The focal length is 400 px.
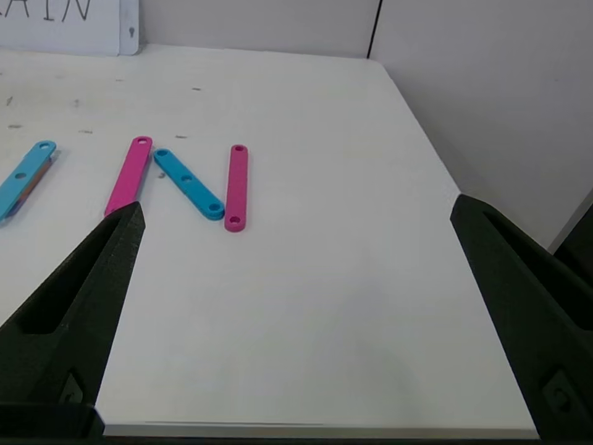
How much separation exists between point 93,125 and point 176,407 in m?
0.345

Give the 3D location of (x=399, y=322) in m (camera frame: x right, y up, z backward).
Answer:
(0.071, -0.070, -0.287)

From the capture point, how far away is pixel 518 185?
0.542 meters

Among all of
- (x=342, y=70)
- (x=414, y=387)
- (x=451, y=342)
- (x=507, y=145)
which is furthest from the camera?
(x=342, y=70)

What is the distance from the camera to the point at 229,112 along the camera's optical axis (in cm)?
49.7

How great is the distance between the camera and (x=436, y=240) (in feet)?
1.179

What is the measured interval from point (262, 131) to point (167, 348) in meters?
0.293

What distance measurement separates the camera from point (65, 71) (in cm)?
53.5

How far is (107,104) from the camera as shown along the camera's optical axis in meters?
0.475

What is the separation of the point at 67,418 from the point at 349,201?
13.40 inches

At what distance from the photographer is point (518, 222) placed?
55.0 centimetres

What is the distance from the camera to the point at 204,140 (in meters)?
0.438

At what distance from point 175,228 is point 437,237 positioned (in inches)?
8.89

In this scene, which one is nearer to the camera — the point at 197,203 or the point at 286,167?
the point at 197,203

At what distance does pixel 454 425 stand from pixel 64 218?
12.54 inches

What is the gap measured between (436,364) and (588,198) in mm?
340

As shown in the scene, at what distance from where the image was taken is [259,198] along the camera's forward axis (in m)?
0.371

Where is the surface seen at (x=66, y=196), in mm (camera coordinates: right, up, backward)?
(-203, 23, -339)

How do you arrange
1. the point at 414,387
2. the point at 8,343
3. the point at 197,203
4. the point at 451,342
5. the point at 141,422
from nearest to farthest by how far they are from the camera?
1. the point at 8,343
2. the point at 141,422
3. the point at 414,387
4. the point at 451,342
5. the point at 197,203

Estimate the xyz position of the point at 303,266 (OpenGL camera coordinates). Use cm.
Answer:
(0.5, -3.4, -31.4)

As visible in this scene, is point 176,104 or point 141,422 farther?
point 176,104

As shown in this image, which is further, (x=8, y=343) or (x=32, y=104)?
(x=32, y=104)

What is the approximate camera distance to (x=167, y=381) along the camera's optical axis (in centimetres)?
22.9
